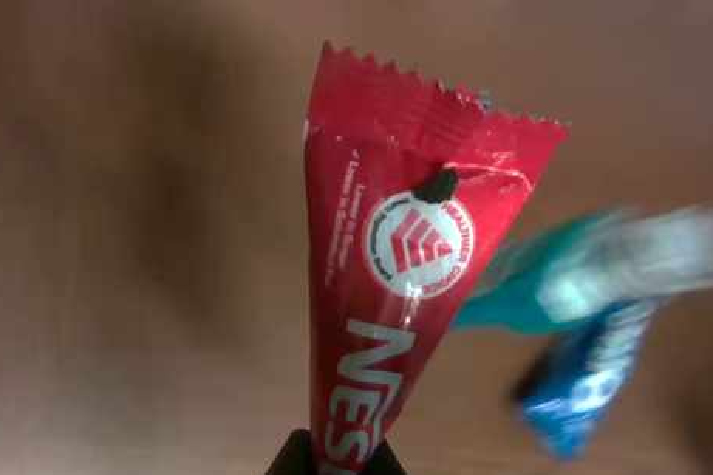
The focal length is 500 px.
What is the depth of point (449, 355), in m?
0.36
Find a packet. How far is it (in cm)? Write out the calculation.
Location: (426, 164)
Edges: (312, 454), (445, 88)
Span in pixels = √((445 - 312)² + (454 - 88)²) = 389 px
Real span ≈ 5.6 cm
Distance = focal length · real span / span in pixels = 500 · 5.6 / 389 = 7.2 cm
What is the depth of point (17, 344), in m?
0.26
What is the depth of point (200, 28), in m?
0.33
